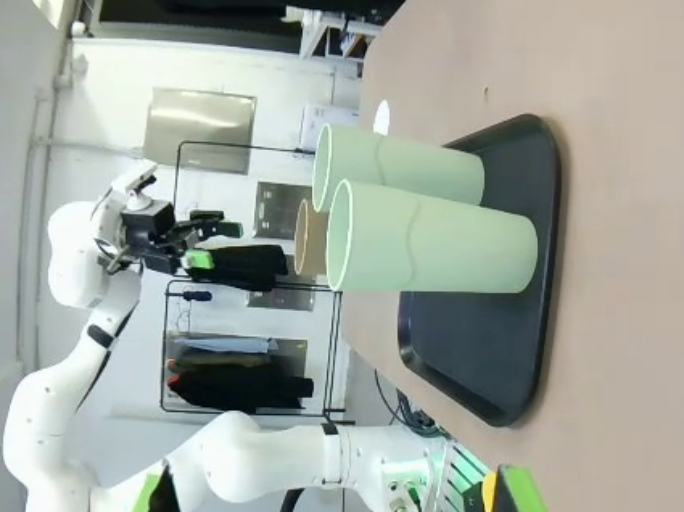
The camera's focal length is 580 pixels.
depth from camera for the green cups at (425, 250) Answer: 16.9 in
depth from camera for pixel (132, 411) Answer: 161.2 in
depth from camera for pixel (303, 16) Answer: 124.7 in
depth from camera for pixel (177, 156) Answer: 167.7 in
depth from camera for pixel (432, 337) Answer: 26.3 in
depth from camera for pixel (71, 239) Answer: 32.8 in
